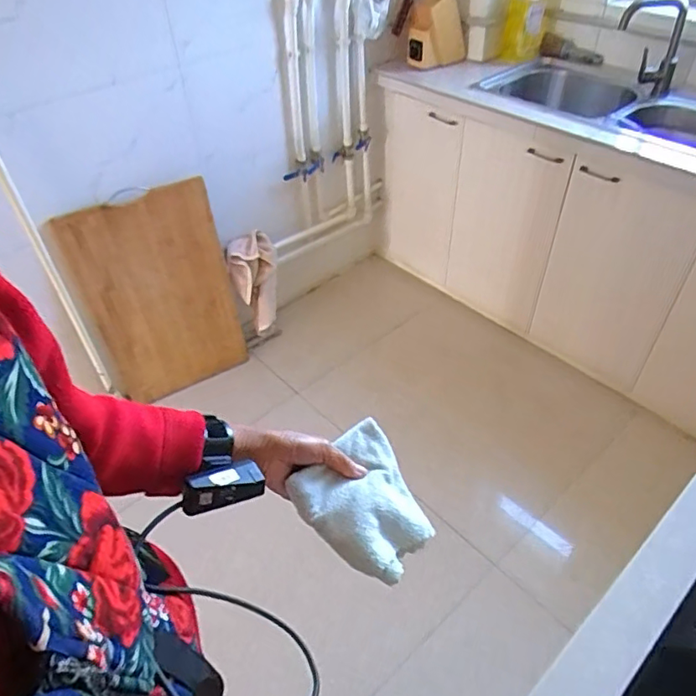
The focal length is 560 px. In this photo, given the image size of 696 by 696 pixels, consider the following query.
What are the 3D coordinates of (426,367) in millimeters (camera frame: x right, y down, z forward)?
(260, 65, 1841)

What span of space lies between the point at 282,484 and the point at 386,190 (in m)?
1.702

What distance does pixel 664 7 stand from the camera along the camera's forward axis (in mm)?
1445

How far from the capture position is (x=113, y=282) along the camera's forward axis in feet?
4.788

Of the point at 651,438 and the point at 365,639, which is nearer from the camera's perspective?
the point at 365,639

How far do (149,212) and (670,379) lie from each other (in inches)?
59.32

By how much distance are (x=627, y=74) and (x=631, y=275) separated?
2.069 feet

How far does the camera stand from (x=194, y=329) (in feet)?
5.548

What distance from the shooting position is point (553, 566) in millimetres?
1365

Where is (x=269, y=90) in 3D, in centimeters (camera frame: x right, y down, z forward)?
(-22.9, -75.2, 162.2)

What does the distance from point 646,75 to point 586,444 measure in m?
1.048

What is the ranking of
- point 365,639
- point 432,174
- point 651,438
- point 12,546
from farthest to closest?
point 432,174 → point 651,438 → point 365,639 → point 12,546

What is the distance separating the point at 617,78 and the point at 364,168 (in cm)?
82.0

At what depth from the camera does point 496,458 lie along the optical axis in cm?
161.8

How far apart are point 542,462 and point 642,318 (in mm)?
496

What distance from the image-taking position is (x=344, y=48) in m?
1.624

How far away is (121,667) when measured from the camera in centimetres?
27.0

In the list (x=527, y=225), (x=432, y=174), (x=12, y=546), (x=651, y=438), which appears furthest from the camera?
(x=432, y=174)

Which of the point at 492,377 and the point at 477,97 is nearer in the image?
the point at 477,97

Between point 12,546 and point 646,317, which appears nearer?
point 12,546

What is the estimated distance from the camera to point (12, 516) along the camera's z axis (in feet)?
0.731

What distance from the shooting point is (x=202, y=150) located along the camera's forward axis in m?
1.591

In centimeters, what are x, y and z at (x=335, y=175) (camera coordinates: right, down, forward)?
(-4.1, -57.7, 186.2)
